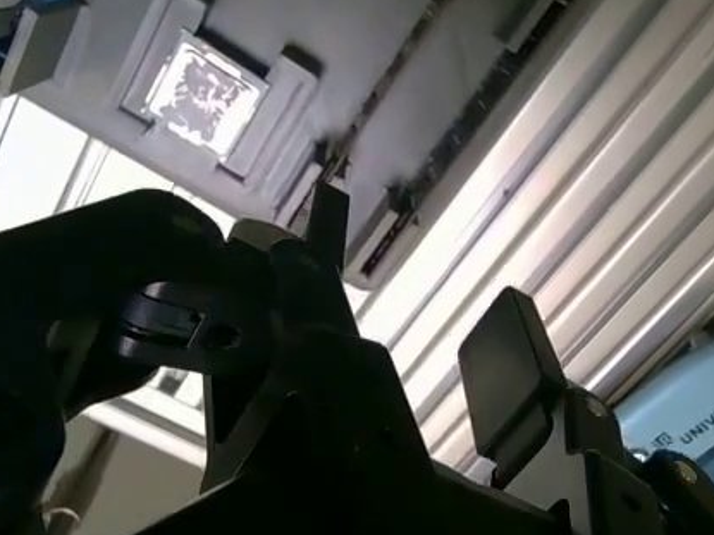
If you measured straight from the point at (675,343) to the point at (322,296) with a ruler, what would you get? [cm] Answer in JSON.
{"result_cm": 27.7}
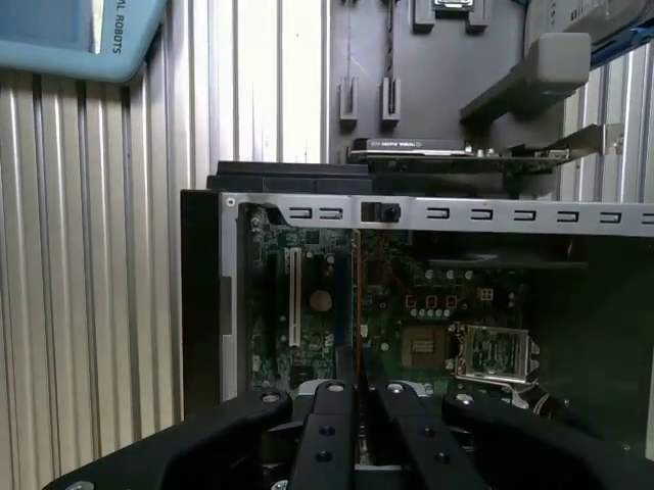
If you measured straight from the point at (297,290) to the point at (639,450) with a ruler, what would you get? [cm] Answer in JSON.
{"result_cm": 25.3}
